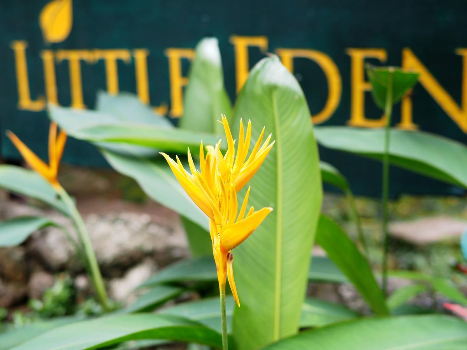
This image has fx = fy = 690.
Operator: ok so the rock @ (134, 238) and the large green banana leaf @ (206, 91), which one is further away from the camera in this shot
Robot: The rock
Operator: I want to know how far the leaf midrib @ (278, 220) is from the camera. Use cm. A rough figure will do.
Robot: Around 79 cm
